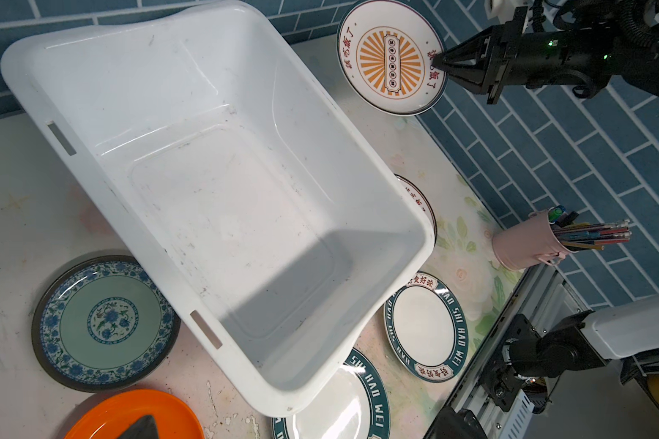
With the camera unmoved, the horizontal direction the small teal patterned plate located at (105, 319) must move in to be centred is right.
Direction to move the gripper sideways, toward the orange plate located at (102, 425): left.
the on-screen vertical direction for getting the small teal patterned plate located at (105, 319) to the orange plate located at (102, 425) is down
